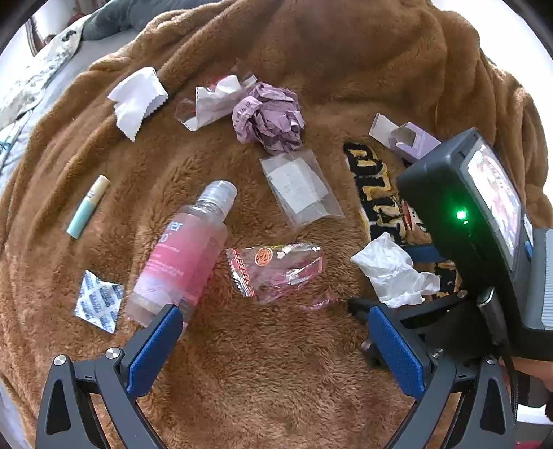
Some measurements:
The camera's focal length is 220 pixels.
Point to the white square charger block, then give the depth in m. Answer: This image doesn't seem to have a white square charger block in it.
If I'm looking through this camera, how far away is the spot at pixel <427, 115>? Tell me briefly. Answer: Looks like 0.235 metres.
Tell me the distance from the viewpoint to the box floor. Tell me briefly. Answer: No box floor in view, so I can't say.
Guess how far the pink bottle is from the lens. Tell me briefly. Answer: Maybe 0.133 metres.
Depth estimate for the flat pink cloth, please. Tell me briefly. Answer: I don't see any flat pink cloth in this image.
